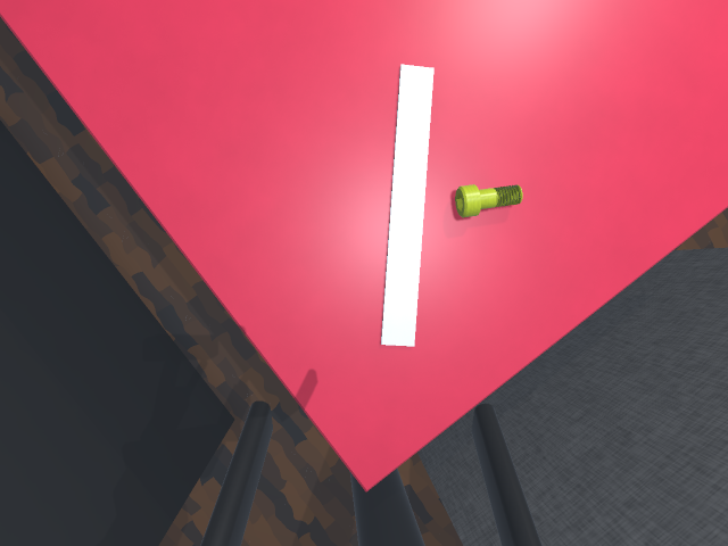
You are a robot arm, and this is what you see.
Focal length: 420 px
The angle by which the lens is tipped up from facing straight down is 5 deg.
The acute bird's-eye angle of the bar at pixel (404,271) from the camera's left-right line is 86 deg.
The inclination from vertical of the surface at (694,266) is 0 deg.
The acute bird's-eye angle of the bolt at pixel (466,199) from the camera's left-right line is 8 deg.
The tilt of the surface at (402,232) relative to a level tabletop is 0 deg.
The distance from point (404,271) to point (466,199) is 7.4 cm.
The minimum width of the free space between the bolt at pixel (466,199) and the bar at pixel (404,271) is 2.4 cm.
